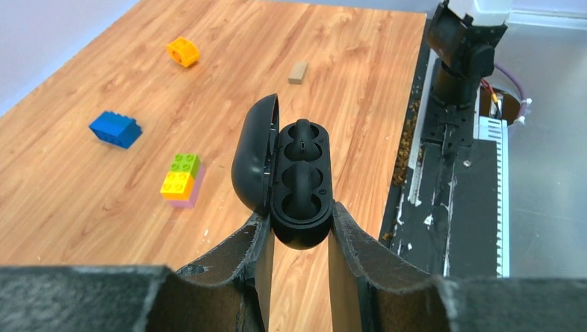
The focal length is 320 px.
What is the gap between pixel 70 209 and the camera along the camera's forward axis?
0.465 m

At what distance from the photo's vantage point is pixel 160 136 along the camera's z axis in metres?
0.533

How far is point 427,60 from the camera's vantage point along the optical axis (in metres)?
0.578

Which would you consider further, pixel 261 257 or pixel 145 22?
pixel 145 22

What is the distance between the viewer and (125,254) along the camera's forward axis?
0.413 metres

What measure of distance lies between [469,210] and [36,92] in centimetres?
78.9

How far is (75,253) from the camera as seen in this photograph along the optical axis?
422 millimetres

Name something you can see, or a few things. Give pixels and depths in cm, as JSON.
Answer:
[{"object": "open black charging case", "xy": [301, 182], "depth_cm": 12.2}]

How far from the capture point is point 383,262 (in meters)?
0.080

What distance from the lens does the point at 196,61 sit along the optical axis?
0.648 meters

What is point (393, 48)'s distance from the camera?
606 millimetres

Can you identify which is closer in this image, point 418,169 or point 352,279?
point 352,279

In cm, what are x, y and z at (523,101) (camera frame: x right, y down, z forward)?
(35.2, -9.9, 47.7)

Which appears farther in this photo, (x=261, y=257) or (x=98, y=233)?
(x=98, y=233)

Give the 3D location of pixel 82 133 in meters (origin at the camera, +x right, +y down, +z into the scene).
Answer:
(-0.358, -0.056, 0.558)

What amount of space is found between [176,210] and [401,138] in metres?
0.338

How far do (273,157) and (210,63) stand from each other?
0.569 metres

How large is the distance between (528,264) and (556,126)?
236 mm
